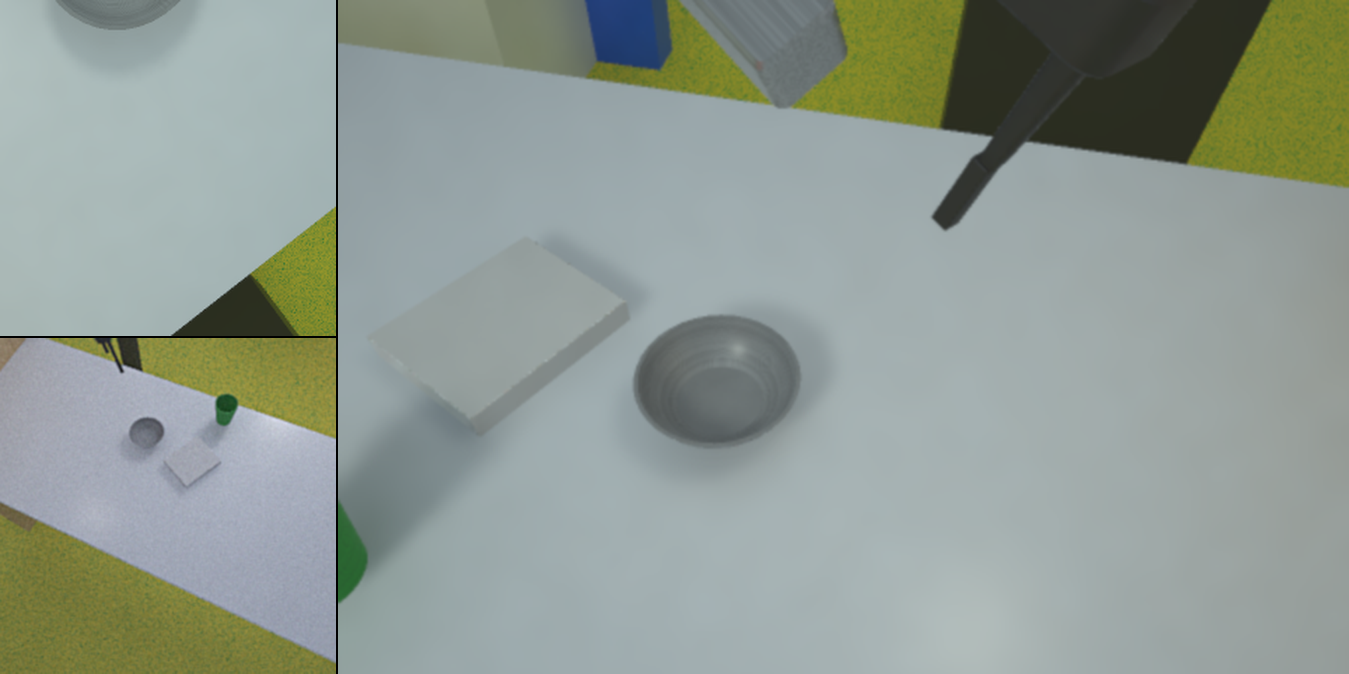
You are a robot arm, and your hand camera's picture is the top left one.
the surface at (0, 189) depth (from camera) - 39.5 cm
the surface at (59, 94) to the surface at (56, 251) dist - 15.8 cm
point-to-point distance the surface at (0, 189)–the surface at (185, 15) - 20.2 cm
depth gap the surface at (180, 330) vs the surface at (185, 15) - 144.0 cm
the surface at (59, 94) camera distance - 37.0 cm
